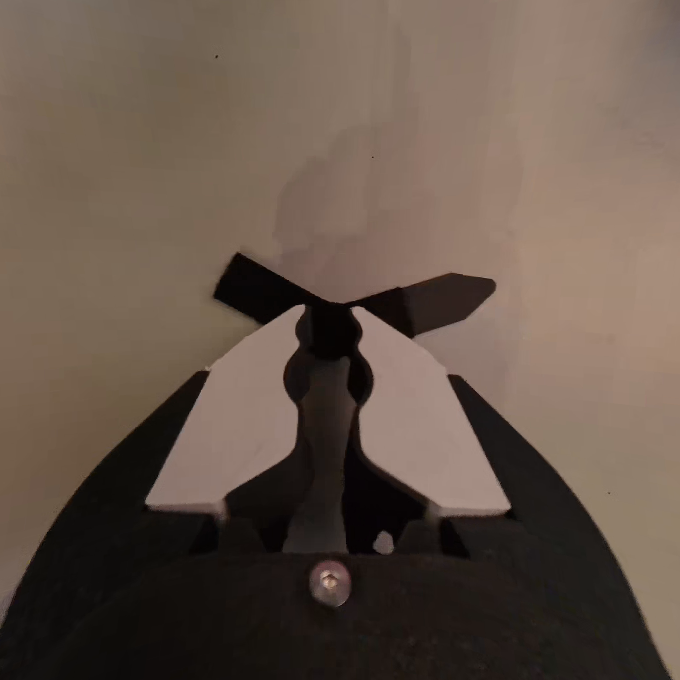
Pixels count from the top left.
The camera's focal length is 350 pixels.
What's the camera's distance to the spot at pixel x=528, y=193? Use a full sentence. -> The spot at pixel x=528, y=193 lies at roughly 15.3 centimeters from the camera.
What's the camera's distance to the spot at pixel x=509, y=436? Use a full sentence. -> The spot at pixel x=509, y=436 lies at roughly 7.8 centimeters from the camera.
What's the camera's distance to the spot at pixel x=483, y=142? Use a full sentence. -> The spot at pixel x=483, y=142 lies at roughly 15.2 centimeters from the camera.
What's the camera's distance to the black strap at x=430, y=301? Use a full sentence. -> The black strap at x=430, y=301 lies at roughly 15.0 centimeters from the camera.
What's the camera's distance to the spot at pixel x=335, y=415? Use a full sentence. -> The spot at pixel x=335, y=415 lies at roughly 14.7 centimeters from the camera.
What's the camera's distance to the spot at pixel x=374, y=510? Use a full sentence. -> The spot at pixel x=374, y=510 lies at roughly 7.3 centimeters from the camera.
